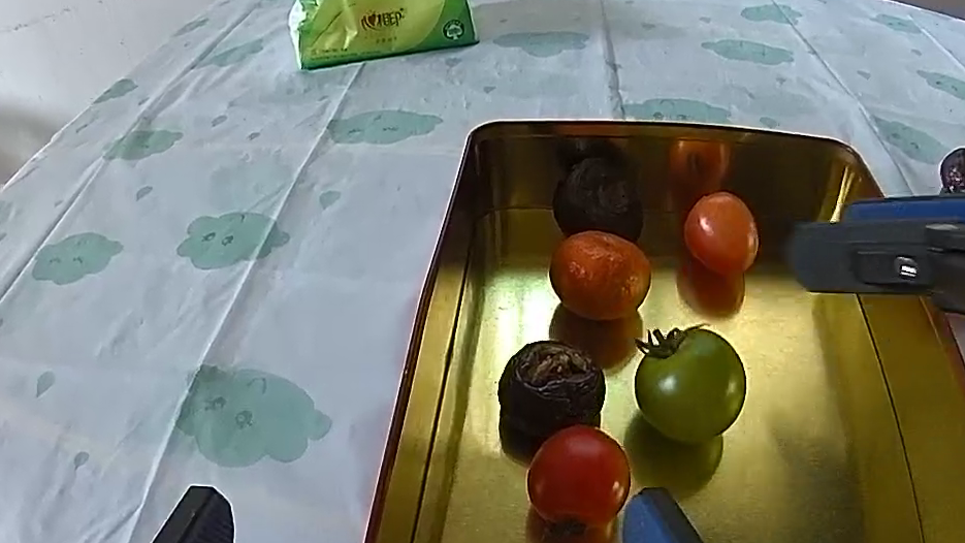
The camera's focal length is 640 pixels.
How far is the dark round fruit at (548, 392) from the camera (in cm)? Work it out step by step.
True span ≈ 3.5 cm
Opposite edges: (499, 392), (604, 392)
Span in the image = 604 - 499 = 105 px
Distance = focal length · true span / span in the image = 640 · 3.5 / 105 = 21.3 cm
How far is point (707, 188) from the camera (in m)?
0.262
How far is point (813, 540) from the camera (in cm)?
17.0
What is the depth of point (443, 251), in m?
0.212
